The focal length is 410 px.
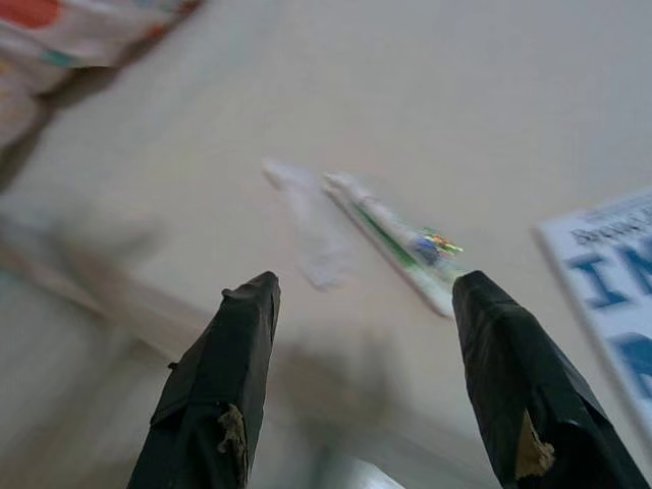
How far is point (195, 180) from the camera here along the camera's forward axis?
358 millimetres

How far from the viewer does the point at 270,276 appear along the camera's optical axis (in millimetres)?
108

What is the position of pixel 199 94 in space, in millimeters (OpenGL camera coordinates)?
(-126, 148, -405)

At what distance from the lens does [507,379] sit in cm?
7.3

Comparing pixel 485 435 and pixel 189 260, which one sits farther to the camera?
pixel 189 260

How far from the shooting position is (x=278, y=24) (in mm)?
442

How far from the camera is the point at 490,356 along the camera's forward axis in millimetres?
81

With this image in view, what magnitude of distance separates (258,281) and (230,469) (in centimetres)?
4.5

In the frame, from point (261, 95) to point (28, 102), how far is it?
20.1 centimetres

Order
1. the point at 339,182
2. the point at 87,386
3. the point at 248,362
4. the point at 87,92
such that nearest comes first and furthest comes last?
1. the point at 248,362
2. the point at 339,182
3. the point at 87,92
4. the point at 87,386

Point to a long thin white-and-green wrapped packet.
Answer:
(398, 240)

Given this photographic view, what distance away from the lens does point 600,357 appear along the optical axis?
26.1 cm

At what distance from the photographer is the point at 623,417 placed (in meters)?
0.244

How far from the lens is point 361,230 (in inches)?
12.53

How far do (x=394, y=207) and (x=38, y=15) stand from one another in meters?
0.330

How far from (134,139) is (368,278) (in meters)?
0.260

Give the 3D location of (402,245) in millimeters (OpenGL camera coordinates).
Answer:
(57, -1, -308)

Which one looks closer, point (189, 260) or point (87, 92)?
point (189, 260)
